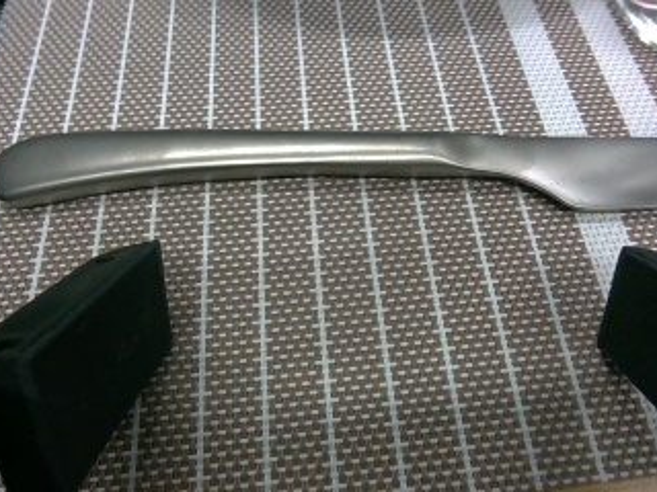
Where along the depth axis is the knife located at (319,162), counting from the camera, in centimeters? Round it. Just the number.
11
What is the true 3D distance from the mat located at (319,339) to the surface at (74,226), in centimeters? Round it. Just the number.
7
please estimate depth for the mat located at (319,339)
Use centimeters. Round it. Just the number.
10
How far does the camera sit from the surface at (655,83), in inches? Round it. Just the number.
5
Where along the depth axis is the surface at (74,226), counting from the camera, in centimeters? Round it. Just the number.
11
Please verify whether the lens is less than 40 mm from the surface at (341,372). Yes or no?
No.
